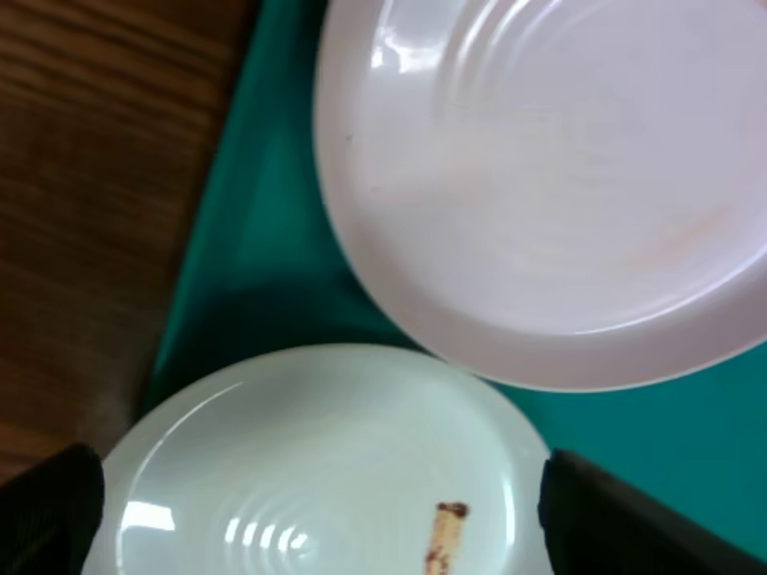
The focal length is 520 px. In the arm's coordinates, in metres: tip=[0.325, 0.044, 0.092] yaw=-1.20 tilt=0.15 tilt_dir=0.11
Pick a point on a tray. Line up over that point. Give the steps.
Tray: at (715, 436)
Going straight down, the gripper lands at: (309, 303)
Offset right in the image: about 0.170 m
Offset up in the image: about -0.062 m
Image right, in the arm's axes = (cos(yaw), sin(yaw)) = (cos(-1.20), sin(-1.20)) = (0.362, -0.932)
Image up, in the arm's axes = (-sin(yaw), cos(yaw)) = (0.932, 0.362)
Move = offset right * image right + offset up * image up = 0.170 * (0.362, -0.932) + (-0.062) * (0.932, 0.362) = (0.004, -0.181) m
New position = tip + move = (0.325, 0.044) + (0.004, -0.181) = (0.329, -0.137) m
Length of the move = sqrt(0.004^2 + (-0.181)^2) = 0.181 m
Lined up to begin with (within 0.02 m)? 0.181 >= 0.02, so no
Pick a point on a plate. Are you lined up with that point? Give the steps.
Plate: at (572, 144)
Going straight down, the gripper lands at: (309, 303)
Offset right in the image: about 0.085 m
Offset up in the image: about 0.056 m
Image right, in the arm's axes = (cos(yaw), sin(yaw)) = (cos(-1.20), sin(-1.20)) = (0.362, -0.932)
Image up, in the arm's axes = (-sin(yaw), cos(yaw)) = (0.932, 0.362)
Move = offset right * image right + offset up * image up = 0.085 * (0.362, -0.932) + 0.056 * (0.932, 0.362) = (0.083, -0.059) m
New position = tip + move = (0.325, 0.044) + (0.083, -0.059) = (0.408, -0.015) m
Length of the move = sqrt(0.083^2 + (-0.059)^2) = 0.102 m
Lined up (within 0.02 m)? 0.102 >= 0.02, so no
